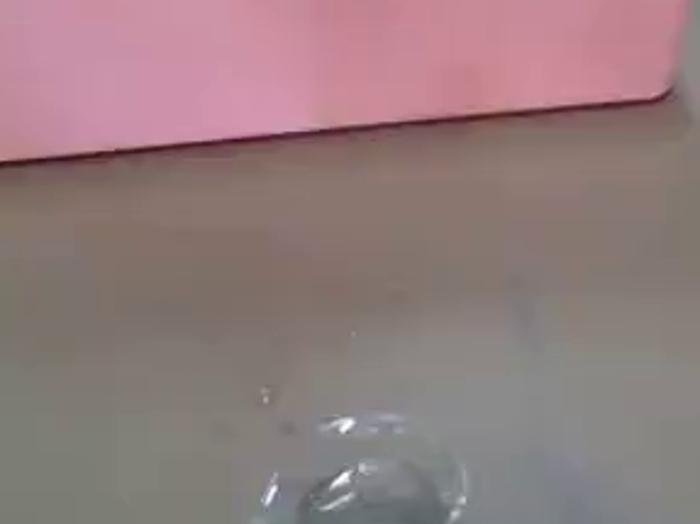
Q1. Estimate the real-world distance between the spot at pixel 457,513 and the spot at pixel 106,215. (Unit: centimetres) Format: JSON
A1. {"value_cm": 18.8}

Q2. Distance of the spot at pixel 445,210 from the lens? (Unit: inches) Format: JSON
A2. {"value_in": 13.2}

